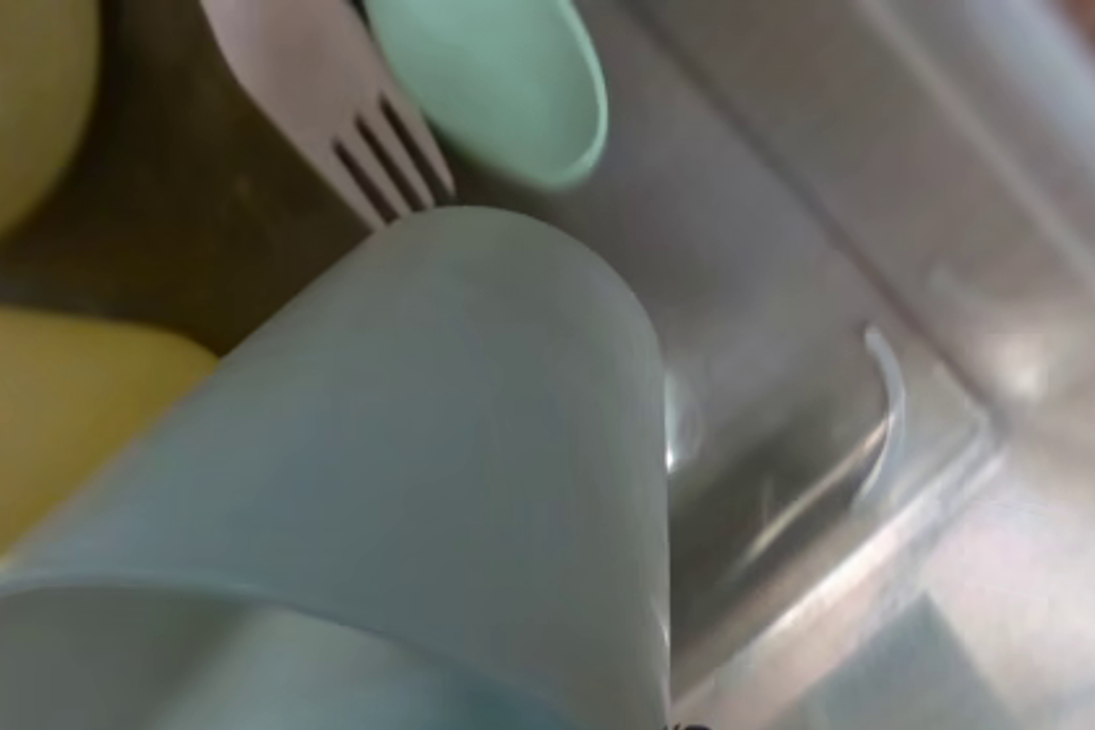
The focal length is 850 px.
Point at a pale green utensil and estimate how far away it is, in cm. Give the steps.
Position in the image: (494, 63)
Edge pixels: (410, 95), (603, 95)
Size in the image = 603 - 410 = 193 px
Real size ≈ 3.7 cm
Depth = focal length × real size / size in the image = 850 × 3.7 / 193 = 16.3 cm
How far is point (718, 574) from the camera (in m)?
0.186
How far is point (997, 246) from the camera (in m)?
0.164
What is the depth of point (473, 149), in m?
0.162
